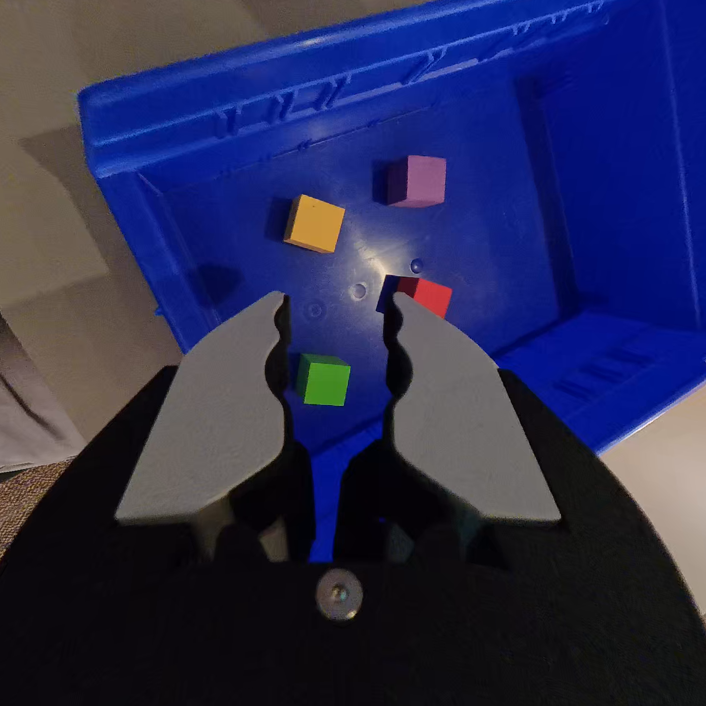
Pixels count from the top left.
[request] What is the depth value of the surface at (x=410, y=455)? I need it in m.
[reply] 0.075 m
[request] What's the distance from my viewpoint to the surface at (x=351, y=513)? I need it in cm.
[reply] 21.6 cm
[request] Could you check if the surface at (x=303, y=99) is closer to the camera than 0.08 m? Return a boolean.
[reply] False
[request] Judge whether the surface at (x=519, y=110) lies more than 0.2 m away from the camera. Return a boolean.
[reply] True
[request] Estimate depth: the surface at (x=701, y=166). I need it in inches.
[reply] 8.5 in
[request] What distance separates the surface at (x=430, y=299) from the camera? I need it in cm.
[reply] 24.1 cm
